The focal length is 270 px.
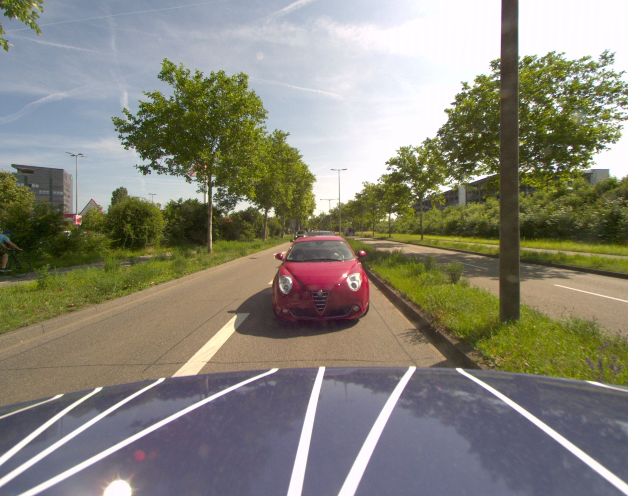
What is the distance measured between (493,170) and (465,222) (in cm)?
2980

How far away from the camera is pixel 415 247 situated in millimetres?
23983

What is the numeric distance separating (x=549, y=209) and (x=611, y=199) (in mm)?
5232

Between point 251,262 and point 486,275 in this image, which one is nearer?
point 486,275

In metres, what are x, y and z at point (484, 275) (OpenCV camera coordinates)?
(6.32, 1.00, 9.75)

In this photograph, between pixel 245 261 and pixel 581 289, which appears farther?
pixel 245 261

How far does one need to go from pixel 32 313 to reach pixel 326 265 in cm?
589

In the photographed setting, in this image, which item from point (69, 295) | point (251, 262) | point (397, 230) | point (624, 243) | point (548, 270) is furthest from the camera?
point (397, 230)

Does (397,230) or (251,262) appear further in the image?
(397,230)

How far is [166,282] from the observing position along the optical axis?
8401 millimetres

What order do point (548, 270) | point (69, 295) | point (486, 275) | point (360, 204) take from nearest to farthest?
1. point (69, 295)
2. point (486, 275)
3. point (548, 270)
4. point (360, 204)

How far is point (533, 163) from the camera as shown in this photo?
522 inches

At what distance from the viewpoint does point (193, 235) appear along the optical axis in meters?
28.5

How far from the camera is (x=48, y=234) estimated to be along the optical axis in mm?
13658

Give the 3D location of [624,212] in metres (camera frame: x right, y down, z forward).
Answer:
(23.06, -2.63, 18.96)

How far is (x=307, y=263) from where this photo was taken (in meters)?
6.28

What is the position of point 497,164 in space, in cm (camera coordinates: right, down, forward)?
(1219, -552, 1705)

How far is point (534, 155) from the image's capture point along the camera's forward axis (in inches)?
520

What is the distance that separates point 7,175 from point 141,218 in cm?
887

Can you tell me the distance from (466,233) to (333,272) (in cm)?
4185

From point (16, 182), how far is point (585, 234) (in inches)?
1722

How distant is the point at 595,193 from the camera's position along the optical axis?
2551 centimetres

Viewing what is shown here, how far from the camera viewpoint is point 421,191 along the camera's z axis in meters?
30.1
